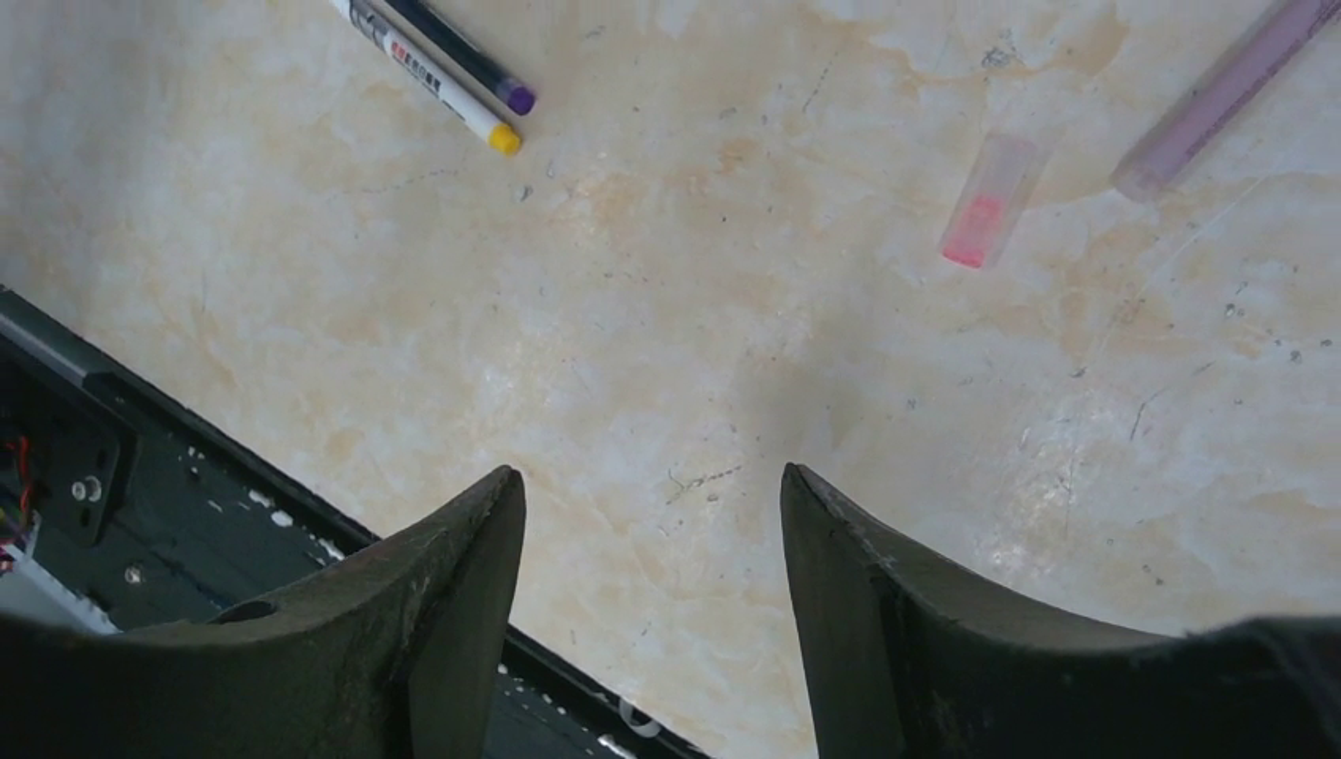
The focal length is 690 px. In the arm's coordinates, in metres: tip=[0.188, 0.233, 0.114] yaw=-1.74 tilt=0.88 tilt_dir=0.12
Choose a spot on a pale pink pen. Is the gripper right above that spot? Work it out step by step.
Pale pink pen: at (1171, 146)
Going straight down, the gripper lands at: (750, 431)
Gap right in the image ≈ 0.125 m
Gap up in the image ≈ 0.089 m
Image right, in the arm's axes = (cos(yaw), sin(yaw)) = (cos(-1.74), sin(-1.74)) = (-0.168, -0.986)
Image up, in the arm's axes = (-sin(yaw), cos(yaw)) = (0.986, -0.168)
Move = gap right · image right + gap up · image up = 0.125 · (-0.168, -0.986) + 0.089 · (0.986, -0.168) = (0.067, -0.138) m
New position = tip + move = (0.188, 0.233) + (0.067, -0.138) = (0.255, 0.095) m
Length of the move = √(0.067² + (-0.138)²) = 0.153 m
Lined up (within 0.02 m)? 0.153 ≥ 0.02, so no
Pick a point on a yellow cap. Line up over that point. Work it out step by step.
Yellow cap: at (505, 141)
Going straight down, the gripper lands at: (750, 431)
Gap right in the image ≈ -0.093 m
Gap up in the image ≈ 0.108 m
Image right, in the arm's axes = (cos(yaw), sin(yaw)) = (cos(-1.74), sin(-1.74)) = (-0.168, -0.986)
Image up, in the arm's axes = (-sin(yaw), cos(yaw)) = (0.986, -0.168)
Move = gap right · image right + gap up · image up = -0.093 · (-0.168, -0.986) + 0.108 · (0.986, -0.168) = (0.122, 0.074) m
New position = tip + move = (0.188, 0.233) + (0.122, 0.074) = (0.310, 0.307) m
Length of the move = √(0.122² + 0.074²) = 0.143 m
Already lined up (within 0.02 m)? 0.143 ≥ 0.02, so no
